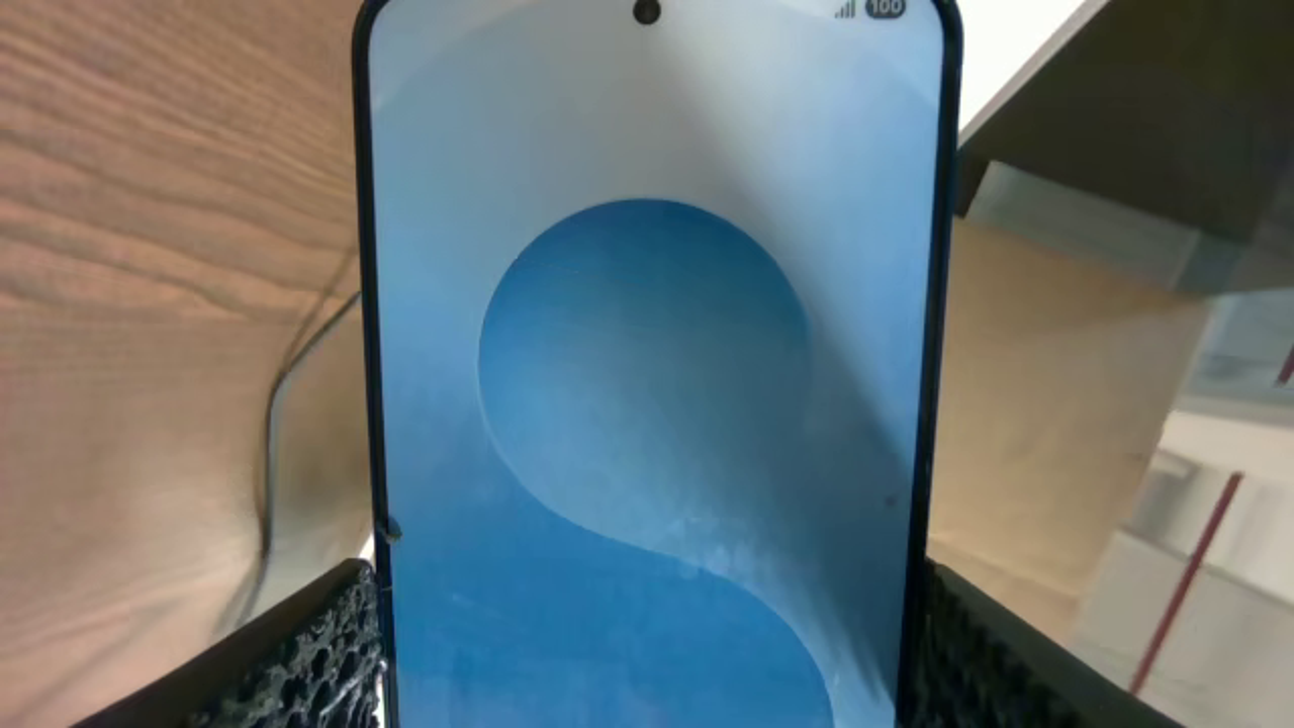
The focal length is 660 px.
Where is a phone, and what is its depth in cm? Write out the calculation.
Pixel: (658, 164)
Opposite edges: (368, 364), (937, 364)
Size in pixels = 937 - 368 = 569 px
Actual size: about 7.4 cm
Distance = focal length * actual size / size in pixels = 660 * 7.4 / 569 = 8.6 cm
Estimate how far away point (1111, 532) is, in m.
0.82
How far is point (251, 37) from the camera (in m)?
0.29
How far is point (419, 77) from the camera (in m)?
0.08
